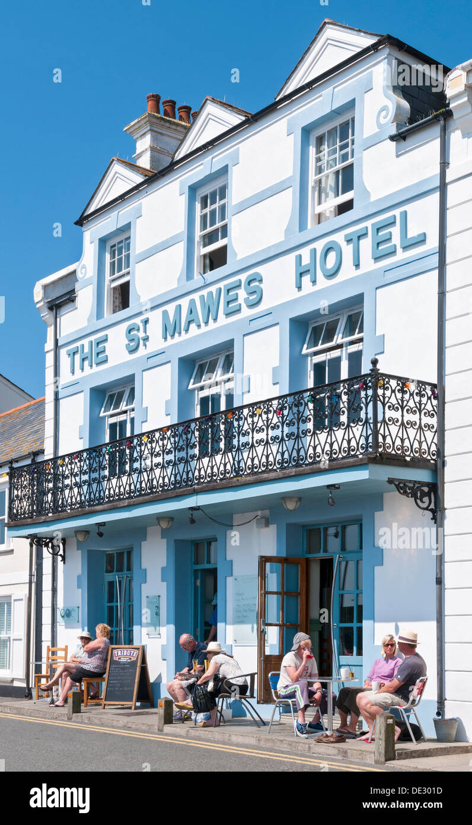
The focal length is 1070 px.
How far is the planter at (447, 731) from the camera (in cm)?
1234.4
